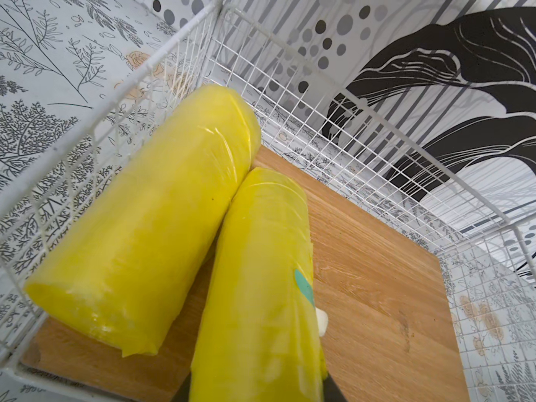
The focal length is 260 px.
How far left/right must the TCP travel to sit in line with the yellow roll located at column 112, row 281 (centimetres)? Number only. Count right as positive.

-4.5

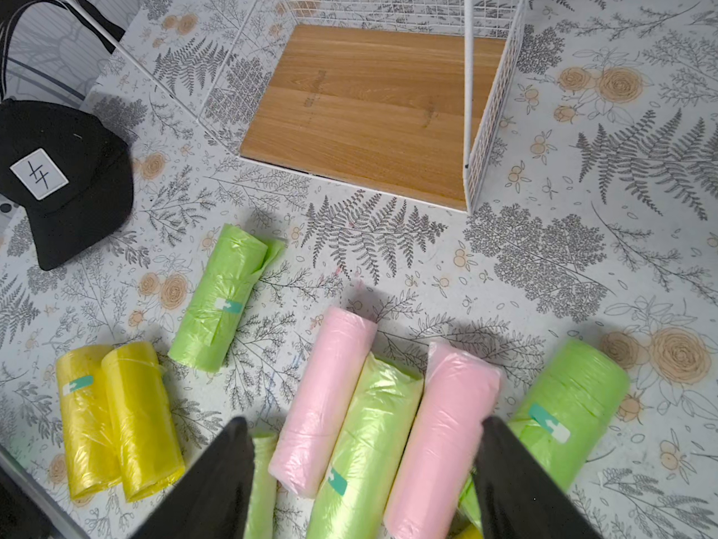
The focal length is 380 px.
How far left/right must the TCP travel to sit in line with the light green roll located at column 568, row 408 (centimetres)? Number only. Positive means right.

14.3

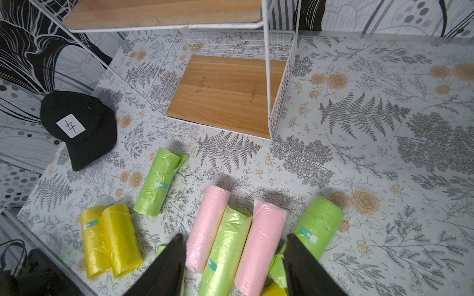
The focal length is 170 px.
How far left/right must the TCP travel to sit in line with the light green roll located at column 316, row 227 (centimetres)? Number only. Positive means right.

12.6

